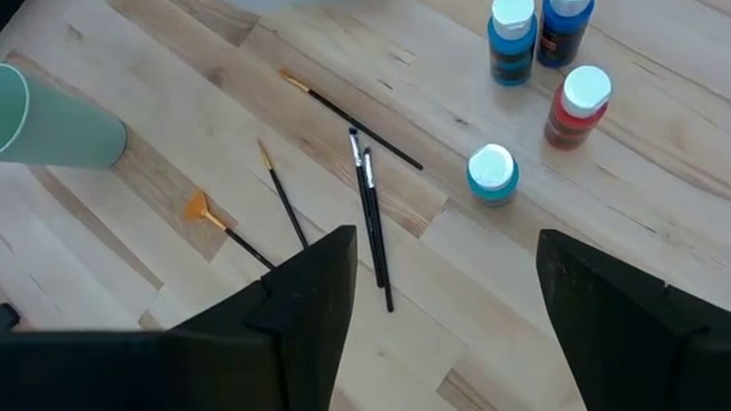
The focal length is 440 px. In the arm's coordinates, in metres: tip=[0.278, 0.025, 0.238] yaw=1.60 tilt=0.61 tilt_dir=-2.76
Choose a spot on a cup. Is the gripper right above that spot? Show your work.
Cup: pixel (41, 127)
Going straight down, the gripper lands at: (497, 257)
Offset right in the picture ≈ -0.361 m
Offset up in the picture ≈ 0.106 m
Picture right, in the arm's axes = (cos(yaw), sin(yaw)) = (cos(1.60), sin(1.60)) = (-0.029, 1.000)
Picture up, in the arm's axes = (-sin(yaw), cos(yaw)) = (-1.000, -0.029)
Move = offset right × picture right + offset up × picture up = -0.361 × (-0.029, 1.000) + 0.106 × (-1.000, -0.029) = (-0.096, -0.364) m
Target = tip + move = (0.278, 0.025) + (-0.096, -0.364) = (0.182, -0.339) m
Distance to move = √((-0.096)² + (-0.364)²) = 0.376 m
Lined up (within 0.02 m)? 0.376 ≥ 0.02, so no
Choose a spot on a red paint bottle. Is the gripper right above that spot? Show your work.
Red paint bottle: pixel (583, 95)
Going straight down, the gripper lands at: (497, 257)
Offset right in the picture ≈ 0.059 m
Offset up in the picture ≈ 0.093 m
Picture right, in the arm's axes = (cos(yaw), sin(yaw)) = (cos(1.60), sin(1.60)) = (-0.029, 1.000)
Picture up, in the arm's axes = (-sin(yaw), cos(yaw)) = (-1.000, -0.029)
Move = offset right × picture right + offset up × picture up = 0.059 × (-0.029, 1.000) + 0.093 × (-1.000, -0.029) = (-0.095, 0.056) m
Target = tip + move = (0.278, 0.025) + (-0.095, 0.056) = (0.183, 0.081) m
Distance to move = √((-0.095)² + 0.056²) = 0.110 m
Lined up (within 0.02 m)? 0.110 ≥ 0.02, so no
